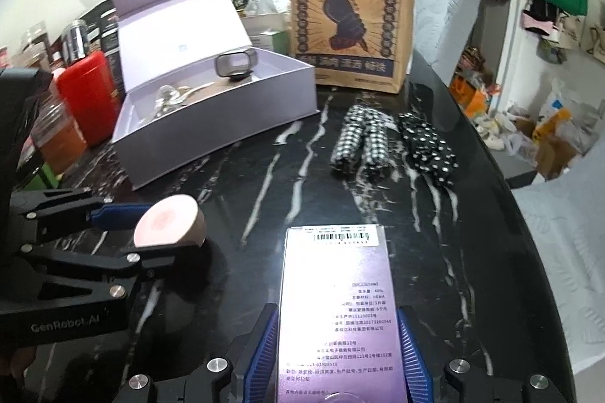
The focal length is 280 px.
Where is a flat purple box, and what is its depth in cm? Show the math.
Location: (340, 318)
Edges: (278, 321), (397, 317)
Apparent size = sqrt((397 - 278)^2 + (321 - 317)^2) = 119 px
True size ≈ 4.9 cm
Depth = focal length * true size / apparent size = 280 * 4.9 / 119 = 11.5 cm
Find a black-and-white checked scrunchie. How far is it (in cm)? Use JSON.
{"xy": [356, 140], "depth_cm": 22.1}
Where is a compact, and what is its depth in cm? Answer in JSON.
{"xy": [170, 227], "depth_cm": 14.7}
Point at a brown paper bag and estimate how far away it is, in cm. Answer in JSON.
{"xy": [352, 10], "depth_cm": 26.3}
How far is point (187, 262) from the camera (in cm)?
14.7
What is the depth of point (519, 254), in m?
0.171
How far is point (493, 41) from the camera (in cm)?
151.2
